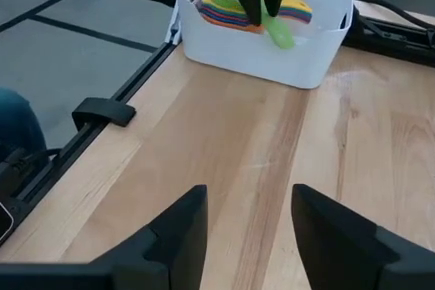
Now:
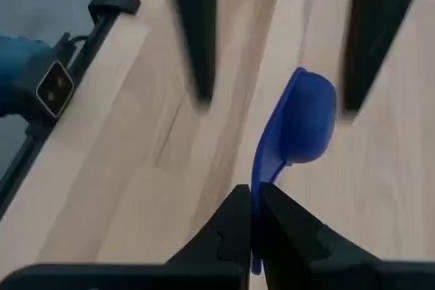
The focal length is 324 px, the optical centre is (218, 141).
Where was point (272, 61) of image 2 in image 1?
hidden
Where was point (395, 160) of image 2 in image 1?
out of view
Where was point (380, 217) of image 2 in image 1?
out of view
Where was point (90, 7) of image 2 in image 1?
[74, 113]
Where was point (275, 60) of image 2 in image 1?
hidden
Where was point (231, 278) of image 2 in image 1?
on the gripper
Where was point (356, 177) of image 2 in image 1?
out of view
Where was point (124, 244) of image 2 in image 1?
out of view
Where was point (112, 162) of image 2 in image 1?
out of view
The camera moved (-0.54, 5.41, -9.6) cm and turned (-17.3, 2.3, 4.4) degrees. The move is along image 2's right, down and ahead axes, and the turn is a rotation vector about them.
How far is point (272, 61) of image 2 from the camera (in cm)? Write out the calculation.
Same point in image 1: hidden, so can't triangulate
Depth by eye ~ 36.9 cm
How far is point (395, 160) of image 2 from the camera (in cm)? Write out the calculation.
Same point in image 1: out of view, so can't triangulate
Depth by eye ~ 32.1 cm
